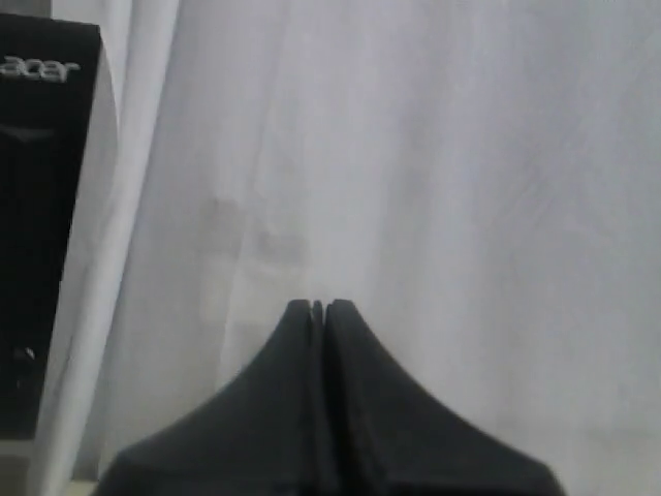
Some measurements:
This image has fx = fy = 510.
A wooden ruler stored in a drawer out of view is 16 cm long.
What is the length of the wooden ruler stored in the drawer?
The wooden ruler is 16 cm long.

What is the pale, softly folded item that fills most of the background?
A hanging white cloth

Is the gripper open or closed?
The gripper is closed.

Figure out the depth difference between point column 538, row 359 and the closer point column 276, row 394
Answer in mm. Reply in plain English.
595 millimeters more distance.

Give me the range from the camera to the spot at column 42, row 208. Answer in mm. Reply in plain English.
Depth: 558 millimeters.

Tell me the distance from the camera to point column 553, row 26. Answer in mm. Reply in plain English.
It's 581 millimeters away.

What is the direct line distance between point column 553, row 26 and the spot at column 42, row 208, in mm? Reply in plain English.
roughly 602 millimeters

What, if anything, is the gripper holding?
Nothing

